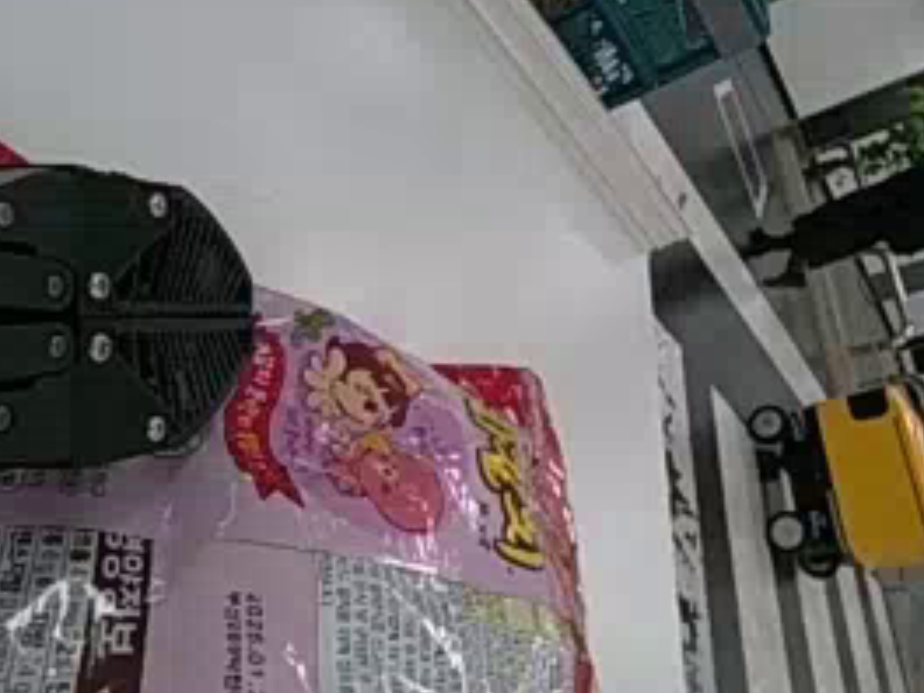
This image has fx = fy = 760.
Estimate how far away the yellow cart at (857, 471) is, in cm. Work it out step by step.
Physical size ≈ 76.5 cm
Endpoints: (843, 396), (876, 568)
Size in pixels = √((876 − 843)² + (568 − 396)²) = 175 px
Depth = focal length × physical size / size in pixels = 760 × 76.5 / 175 = 332.2 cm
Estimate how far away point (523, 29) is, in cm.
50.7
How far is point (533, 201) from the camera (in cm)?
50.6
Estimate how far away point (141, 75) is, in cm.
26.1
